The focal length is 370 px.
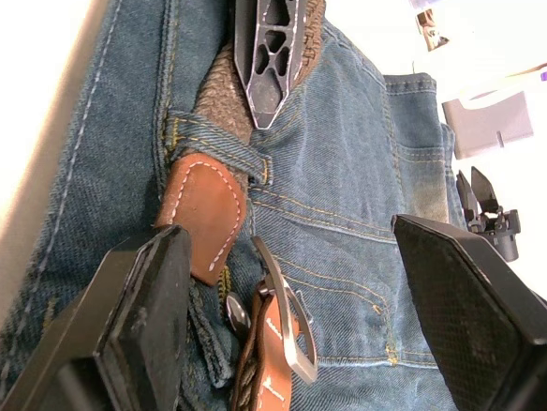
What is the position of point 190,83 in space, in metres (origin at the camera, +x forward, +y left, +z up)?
(0.128, 0.029, 0.043)

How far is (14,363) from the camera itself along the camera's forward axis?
7.6cm

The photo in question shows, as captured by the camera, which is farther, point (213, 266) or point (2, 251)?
point (213, 266)

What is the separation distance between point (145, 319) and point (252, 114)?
0.100m

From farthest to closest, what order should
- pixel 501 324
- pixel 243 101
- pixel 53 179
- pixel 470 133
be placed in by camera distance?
pixel 470 133 > pixel 243 101 > pixel 53 179 > pixel 501 324

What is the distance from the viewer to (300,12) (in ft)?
0.468

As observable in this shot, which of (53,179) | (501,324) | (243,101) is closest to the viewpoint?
(501,324)

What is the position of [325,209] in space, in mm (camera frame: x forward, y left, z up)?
(192, -27, -2)

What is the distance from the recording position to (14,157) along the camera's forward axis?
3.38 inches

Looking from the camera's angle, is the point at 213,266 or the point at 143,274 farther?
the point at 213,266

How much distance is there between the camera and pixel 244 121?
0.468 ft

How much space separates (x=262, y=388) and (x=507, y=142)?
640mm

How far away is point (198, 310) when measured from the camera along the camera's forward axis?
10.4 cm

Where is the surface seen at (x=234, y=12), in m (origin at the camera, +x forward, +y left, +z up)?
(0.140, 0.015, 0.074)

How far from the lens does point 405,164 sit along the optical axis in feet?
1.052

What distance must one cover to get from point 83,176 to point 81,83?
2.8 cm

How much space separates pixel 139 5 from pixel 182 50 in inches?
0.75

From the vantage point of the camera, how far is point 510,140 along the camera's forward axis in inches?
22.51

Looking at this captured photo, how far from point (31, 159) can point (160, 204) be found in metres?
0.034

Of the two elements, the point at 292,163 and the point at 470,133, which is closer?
the point at 292,163

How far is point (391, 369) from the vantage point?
0.203 metres

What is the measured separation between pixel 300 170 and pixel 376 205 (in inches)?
3.62

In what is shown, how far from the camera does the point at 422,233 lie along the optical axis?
0.285ft
